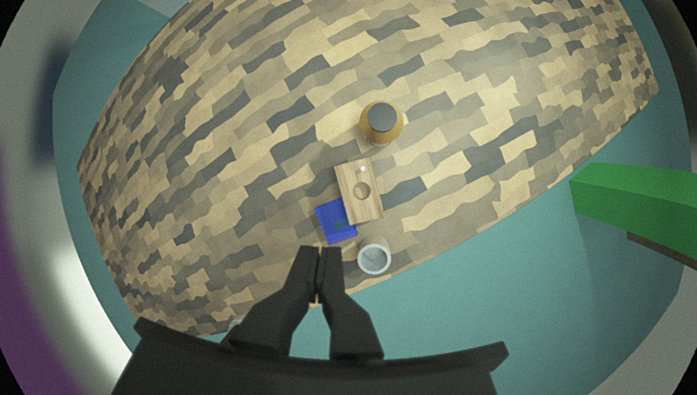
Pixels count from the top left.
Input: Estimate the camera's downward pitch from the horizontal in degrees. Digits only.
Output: 79
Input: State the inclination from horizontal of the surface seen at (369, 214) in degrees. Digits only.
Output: 0
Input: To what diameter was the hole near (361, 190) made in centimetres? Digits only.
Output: 2.2
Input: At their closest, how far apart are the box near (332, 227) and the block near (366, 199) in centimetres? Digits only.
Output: 0.5
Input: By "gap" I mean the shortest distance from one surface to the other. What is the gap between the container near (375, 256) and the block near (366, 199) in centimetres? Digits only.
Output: 3.6
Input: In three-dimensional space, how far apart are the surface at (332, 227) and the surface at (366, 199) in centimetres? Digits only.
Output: 8.5
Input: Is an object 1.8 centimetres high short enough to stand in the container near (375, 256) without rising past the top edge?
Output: yes
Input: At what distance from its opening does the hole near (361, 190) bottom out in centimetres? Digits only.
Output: 1.2
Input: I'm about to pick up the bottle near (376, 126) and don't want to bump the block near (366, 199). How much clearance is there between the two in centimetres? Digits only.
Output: 1.8
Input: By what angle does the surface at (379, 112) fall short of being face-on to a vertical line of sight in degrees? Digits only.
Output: 0
